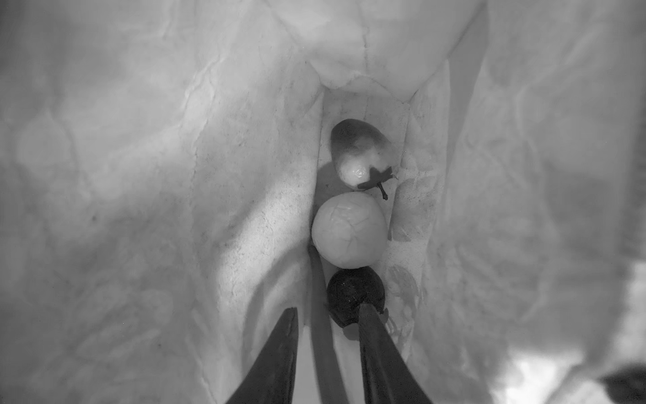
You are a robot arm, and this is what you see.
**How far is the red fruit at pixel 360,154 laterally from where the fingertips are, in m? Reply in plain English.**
0.025 metres right to line up with the red fruit at pixel 360,154.

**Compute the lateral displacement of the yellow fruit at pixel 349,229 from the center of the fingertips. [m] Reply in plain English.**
0.017 metres right to line up with the yellow fruit at pixel 349,229.

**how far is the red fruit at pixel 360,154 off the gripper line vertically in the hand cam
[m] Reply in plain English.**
Estimate: 0.039 metres up.

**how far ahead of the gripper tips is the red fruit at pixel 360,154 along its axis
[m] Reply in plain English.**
Estimated 0.089 metres.

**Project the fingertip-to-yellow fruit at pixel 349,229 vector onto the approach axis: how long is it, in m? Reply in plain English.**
Around 0.063 metres forward.

